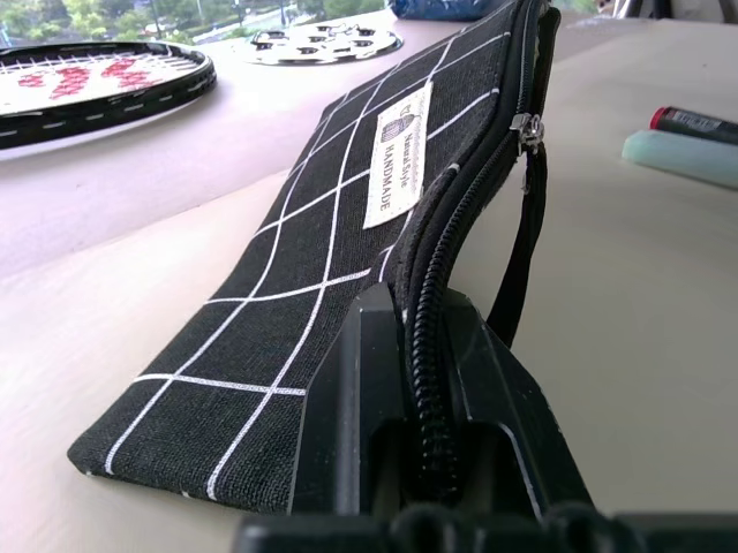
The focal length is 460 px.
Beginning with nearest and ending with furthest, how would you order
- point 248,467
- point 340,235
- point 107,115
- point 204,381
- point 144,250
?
point 248,467 < point 204,381 < point 340,235 < point 144,250 < point 107,115

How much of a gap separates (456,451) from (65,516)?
10.0cm

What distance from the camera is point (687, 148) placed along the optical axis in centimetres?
24.6

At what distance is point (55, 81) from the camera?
13.54 inches

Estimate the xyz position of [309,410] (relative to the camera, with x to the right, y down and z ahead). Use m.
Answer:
(-0.008, 0.019, 0.066)

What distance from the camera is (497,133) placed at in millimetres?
108

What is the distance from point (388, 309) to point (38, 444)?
0.109m

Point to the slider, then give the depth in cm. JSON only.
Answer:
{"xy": [531, 130], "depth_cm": 10.9}

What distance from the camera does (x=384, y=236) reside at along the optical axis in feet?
0.431

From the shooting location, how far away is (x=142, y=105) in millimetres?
291

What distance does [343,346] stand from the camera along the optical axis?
7.2 centimetres

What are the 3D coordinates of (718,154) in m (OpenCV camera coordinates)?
(0.186, -0.066, 0.237)

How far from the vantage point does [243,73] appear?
0.413 m

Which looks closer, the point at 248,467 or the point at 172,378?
the point at 248,467

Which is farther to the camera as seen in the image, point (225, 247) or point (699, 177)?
point (699, 177)

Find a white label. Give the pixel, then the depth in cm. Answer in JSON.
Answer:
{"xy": [398, 157], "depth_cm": 15.1}

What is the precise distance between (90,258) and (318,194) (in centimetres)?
10.0

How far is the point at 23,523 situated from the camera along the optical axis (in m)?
0.106

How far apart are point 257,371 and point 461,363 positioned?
0.074 meters
